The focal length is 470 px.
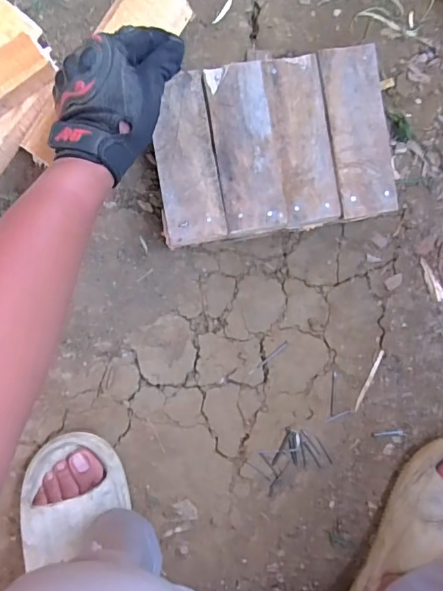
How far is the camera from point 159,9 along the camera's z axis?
20.08 inches

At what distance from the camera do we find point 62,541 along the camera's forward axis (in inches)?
19.90

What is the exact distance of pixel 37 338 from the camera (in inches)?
13.17

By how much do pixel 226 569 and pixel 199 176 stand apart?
1.562 ft

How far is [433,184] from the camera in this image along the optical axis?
0.573 metres

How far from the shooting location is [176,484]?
577 millimetres

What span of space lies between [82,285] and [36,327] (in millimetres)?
238

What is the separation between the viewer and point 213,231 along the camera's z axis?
477mm

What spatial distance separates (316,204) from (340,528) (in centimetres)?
40.6

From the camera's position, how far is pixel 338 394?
582 millimetres

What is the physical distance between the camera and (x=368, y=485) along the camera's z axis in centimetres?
59.1

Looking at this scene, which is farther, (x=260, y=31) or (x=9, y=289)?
(x=260, y=31)

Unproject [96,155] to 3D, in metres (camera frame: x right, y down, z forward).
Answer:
(-0.102, -0.114, 0.382)

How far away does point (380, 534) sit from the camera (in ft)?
1.897

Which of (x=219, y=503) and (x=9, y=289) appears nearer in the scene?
(x=9, y=289)

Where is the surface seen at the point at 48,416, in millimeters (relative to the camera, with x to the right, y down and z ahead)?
(-208, 146, 566)

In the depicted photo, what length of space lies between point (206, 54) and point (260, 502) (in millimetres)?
550

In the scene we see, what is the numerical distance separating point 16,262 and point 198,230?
0.640 ft

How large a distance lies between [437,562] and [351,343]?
25.5 centimetres

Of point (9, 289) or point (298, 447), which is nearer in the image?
point (9, 289)

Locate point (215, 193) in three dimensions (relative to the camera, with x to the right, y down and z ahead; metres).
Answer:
(-0.006, -0.104, 0.476)
